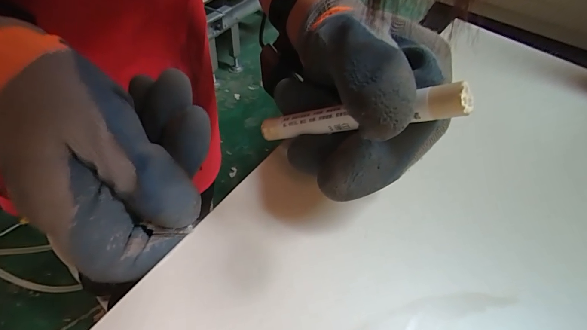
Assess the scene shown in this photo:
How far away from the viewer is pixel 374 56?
115 mm

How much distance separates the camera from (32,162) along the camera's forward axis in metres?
0.125

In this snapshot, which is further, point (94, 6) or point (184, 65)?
point (184, 65)

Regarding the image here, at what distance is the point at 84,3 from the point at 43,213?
246mm

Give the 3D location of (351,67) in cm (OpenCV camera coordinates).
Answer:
(2.2, -3.7, 11.8)

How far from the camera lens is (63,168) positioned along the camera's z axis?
12.7cm

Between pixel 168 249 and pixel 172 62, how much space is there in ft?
0.936

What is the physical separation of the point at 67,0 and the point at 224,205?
0.257 meters

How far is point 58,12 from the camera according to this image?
0.270 m

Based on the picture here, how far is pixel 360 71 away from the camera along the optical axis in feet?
0.376

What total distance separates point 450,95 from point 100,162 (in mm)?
140

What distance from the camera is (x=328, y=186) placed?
0.435 feet

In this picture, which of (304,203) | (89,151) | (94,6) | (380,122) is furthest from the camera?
(94,6)

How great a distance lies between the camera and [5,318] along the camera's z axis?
80.8 centimetres

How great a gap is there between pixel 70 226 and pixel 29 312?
98.7 cm

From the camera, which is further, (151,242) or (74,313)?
(74,313)

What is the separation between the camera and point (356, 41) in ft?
0.406

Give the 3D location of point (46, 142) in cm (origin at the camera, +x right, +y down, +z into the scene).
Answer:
(-9.9, -0.9, 12.5)

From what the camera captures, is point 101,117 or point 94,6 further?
point 94,6

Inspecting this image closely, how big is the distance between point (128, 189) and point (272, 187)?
0.068 metres

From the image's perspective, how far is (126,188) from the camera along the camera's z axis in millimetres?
137

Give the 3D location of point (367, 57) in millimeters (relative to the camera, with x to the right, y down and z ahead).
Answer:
(28, -40, 116)

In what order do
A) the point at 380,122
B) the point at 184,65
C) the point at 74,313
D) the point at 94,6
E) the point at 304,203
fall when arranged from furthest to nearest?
the point at 74,313
the point at 184,65
the point at 94,6
the point at 304,203
the point at 380,122
